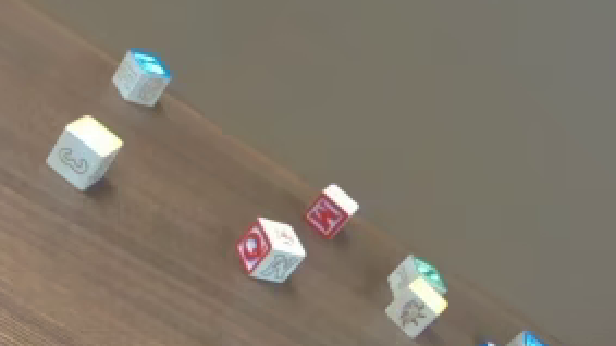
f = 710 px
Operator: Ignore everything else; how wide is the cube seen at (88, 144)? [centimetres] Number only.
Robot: 3.4
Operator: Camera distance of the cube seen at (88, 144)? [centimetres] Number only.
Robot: 42.2
